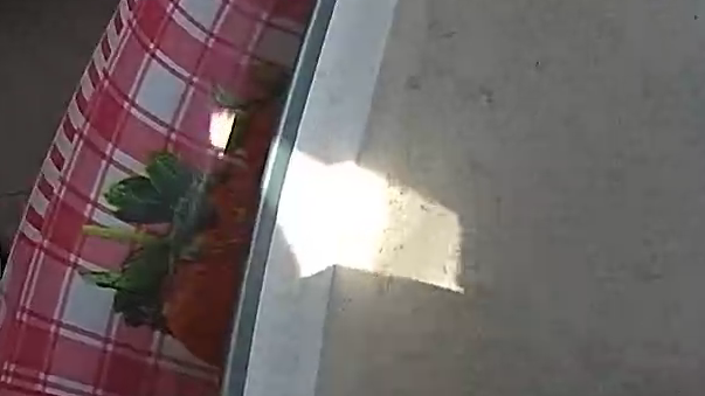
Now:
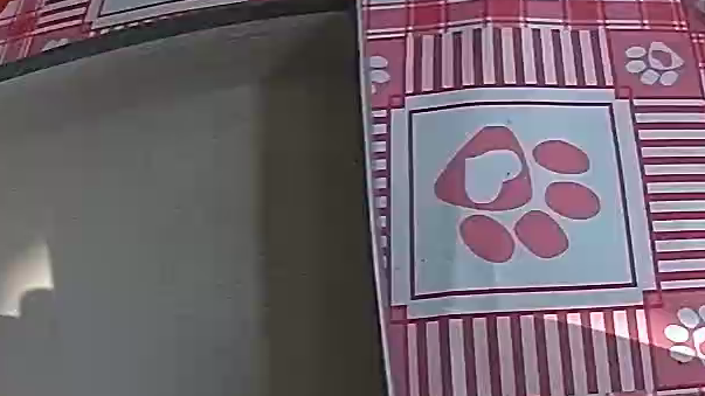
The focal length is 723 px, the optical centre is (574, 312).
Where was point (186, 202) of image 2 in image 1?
out of view
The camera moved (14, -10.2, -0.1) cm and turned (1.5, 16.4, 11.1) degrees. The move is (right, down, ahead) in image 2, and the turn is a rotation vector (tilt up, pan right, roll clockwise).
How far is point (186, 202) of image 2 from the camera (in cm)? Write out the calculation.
Same point in image 1: out of view, so can't triangulate
Estimated depth ≈ 19.8 cm
